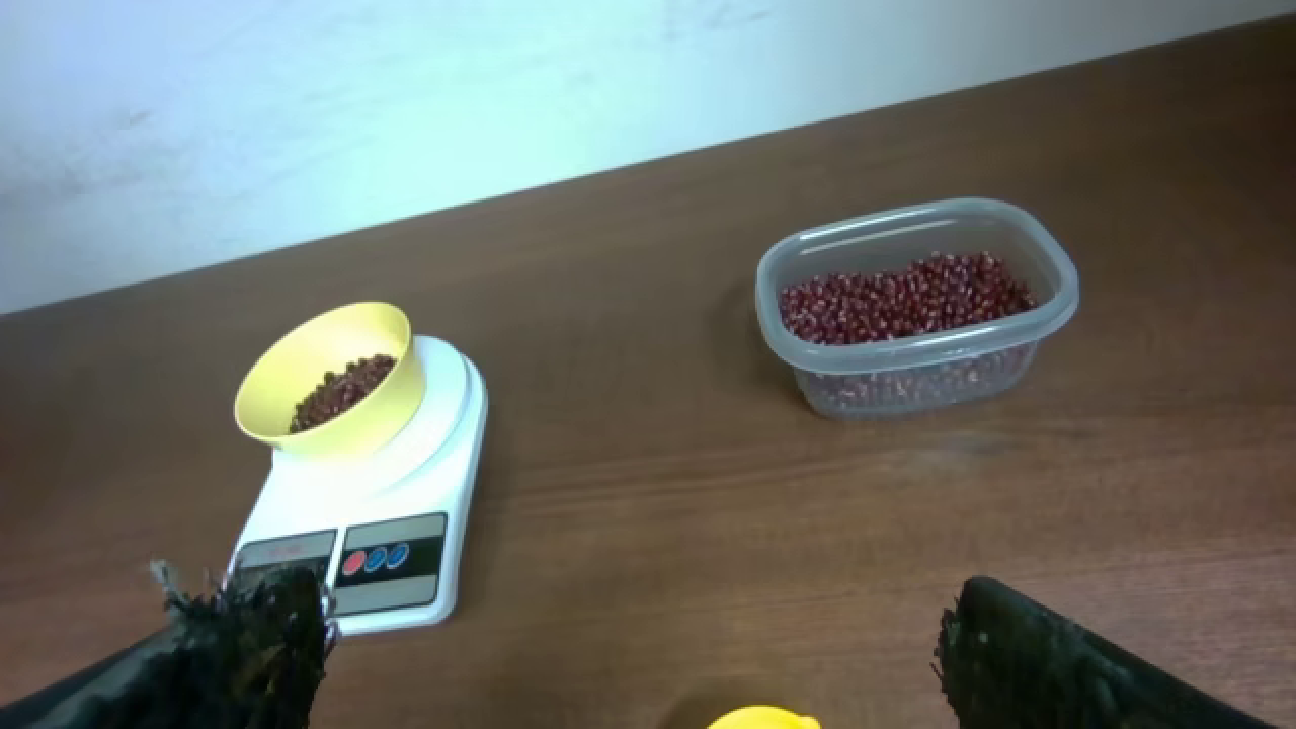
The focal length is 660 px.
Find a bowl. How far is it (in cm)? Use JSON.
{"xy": [361, 331], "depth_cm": 46.8}
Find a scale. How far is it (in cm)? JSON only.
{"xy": [357, 517], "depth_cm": 40.4}
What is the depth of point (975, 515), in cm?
33.4
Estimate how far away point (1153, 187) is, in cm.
47.6
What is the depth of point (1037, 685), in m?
0.075
